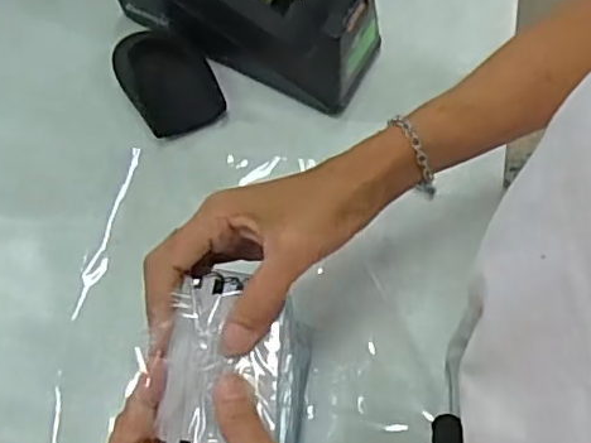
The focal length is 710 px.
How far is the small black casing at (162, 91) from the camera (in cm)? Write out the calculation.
Opposite edges: (139, 31), (197, 132)
True size: about 8.9 cm
Size in pixels = sqrt((197 - 139)^2 + (132 - 31)^2) = 116 px
Distance = focal length * true size / size in pixels = 710 * 8.9 / 116 = 54.5 cm
